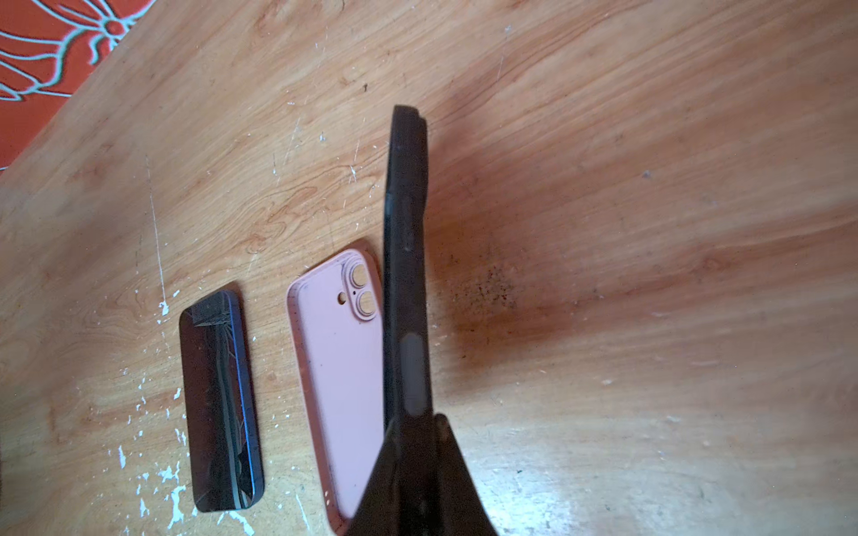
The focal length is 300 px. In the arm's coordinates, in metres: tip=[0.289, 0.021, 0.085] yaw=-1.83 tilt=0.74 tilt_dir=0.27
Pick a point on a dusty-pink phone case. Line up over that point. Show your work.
Dusty-pink phone case: at (335, 332)
Where the gripper would land: (478, 385)
Gap right in the picture ≈ -0.096 m
Gap up in the picture ≈ 0.022 m
Picture right, in the arm's axes = (cos(yaw), sin(yaw)) = (cos(-1.83), sin(-1.83)) = (-0.256, -0.967)
Picture up, in the arm's axes = (-sin(yaw), cos(yaw)) = (0.967, -0.256)
Move = gap right × picture right + gap up × picture up = -0.096 × (-0.256, -0.967) + 0.022 × (0.967, -0.256) = (0.046, 0.087) m
Target = tip + move = (0.289, 0.021) + (0.046, 0.087) = (0.335, 0.108) m
Length of the move = √(0.046² + 0.087²) = 0.098 m
Lined up before moving (within 0.02 m)? 0.098 ≥ 0.02, so no
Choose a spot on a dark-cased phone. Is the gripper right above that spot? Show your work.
Dark-cased phone: at (228, 483)
Where the gripper would land: (478, 385)
Gap right in the picture ≈ -0.184 m
Gap up in the picture ≈ -0.081 m
Picture right, in the arm's axes = (cos(yaw), sin(yaw)) = (cos(-1.83), sin(-1.83)) = (-0.256, -0.967)
Picture up, in the arm's axes = (-sin(yaw), cos(yaw)) = (0.967, -0.256)
Move = gap right × picture right + gap up × picture up = -0.184 × (-0.256, -0.967) + (-0.081) × (0.967, -0.256) = (-0.031, 0.199) m
Target = tip + move = (0.289, 0.021) + (-0.031, 0.199) = (0.258, 0.220) m
Length of the move = √((-0.031)² + 0.199²) = 0.201 m
Lined up (within 0.02 m)? 0.201 ≥ 0.02, so no
